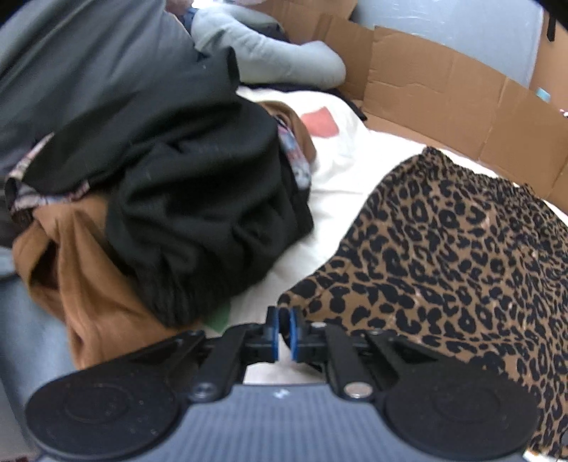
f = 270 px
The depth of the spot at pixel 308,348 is 0.090 m.
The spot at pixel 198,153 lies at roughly 0.130 m from the camera.
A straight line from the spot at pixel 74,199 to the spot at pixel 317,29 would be 0.546 m long.
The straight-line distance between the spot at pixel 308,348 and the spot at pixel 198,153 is 0.111 m.
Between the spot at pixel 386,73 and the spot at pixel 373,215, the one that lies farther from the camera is the spot at pixel 386,73.
